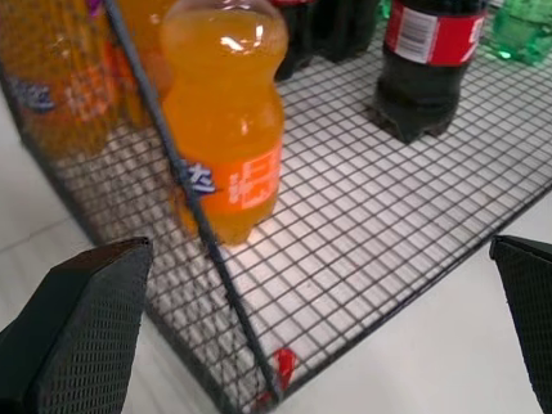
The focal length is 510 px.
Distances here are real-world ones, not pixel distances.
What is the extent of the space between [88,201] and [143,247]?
0.703ft

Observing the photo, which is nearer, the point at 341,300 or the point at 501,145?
the point at 341,300

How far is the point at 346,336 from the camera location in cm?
24.7

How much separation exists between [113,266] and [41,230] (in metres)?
0.227

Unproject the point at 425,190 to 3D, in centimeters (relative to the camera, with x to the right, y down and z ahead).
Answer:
(9.5, -1.0, 32.1)

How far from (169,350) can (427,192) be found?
0.185m

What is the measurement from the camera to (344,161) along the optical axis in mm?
339

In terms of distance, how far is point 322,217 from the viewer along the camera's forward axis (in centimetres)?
30.2

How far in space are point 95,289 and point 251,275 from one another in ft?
0.644

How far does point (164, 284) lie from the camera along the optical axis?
26.5 centimetres

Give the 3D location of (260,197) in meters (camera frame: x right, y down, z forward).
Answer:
(-0.008, -0.005, 0.258)

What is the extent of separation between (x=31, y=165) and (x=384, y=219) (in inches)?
8.83

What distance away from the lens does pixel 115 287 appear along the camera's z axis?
84mm

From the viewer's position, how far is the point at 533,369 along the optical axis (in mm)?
90

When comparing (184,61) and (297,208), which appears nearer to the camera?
(184,61)

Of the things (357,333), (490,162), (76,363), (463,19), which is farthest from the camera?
(490,162)

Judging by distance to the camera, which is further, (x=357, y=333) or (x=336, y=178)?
(x=336, y=178)

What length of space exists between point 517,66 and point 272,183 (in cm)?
30.3

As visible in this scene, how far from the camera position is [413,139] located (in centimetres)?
35.1

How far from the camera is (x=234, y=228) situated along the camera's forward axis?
10.53 inches

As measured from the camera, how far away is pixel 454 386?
0.230 metres

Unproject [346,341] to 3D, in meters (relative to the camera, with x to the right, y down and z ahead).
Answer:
(0.034, 0.065, 0.244)

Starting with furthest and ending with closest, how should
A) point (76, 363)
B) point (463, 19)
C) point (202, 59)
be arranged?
1. point (463, 19)
2. point (202, 59)
3. point (76, 363)
